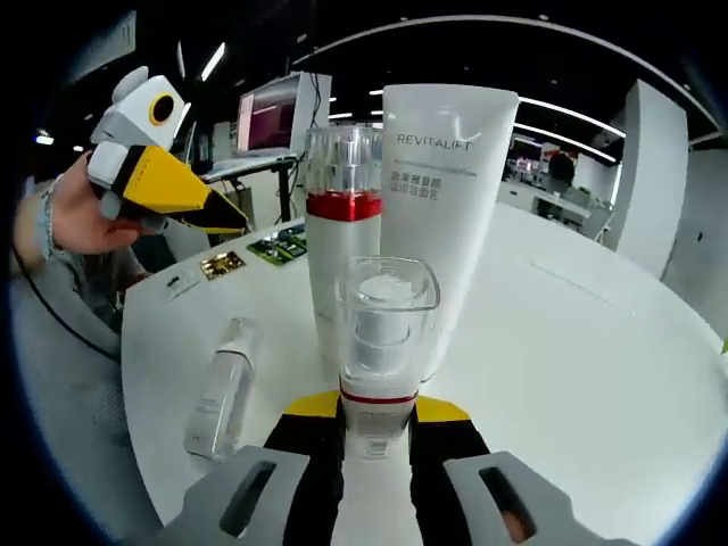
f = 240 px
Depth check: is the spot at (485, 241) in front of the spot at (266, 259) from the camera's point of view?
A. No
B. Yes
A
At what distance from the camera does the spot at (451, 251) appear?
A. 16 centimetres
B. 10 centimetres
B
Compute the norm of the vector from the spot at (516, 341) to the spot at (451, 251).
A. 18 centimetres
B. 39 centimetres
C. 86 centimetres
A
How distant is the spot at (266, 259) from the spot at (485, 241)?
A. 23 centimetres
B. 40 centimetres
B
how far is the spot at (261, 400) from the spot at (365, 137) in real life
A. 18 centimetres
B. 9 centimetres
A
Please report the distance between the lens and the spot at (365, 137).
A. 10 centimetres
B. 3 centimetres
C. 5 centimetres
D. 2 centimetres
A
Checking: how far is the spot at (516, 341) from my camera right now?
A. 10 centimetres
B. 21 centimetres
B
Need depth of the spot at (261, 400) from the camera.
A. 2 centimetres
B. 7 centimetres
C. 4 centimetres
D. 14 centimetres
D
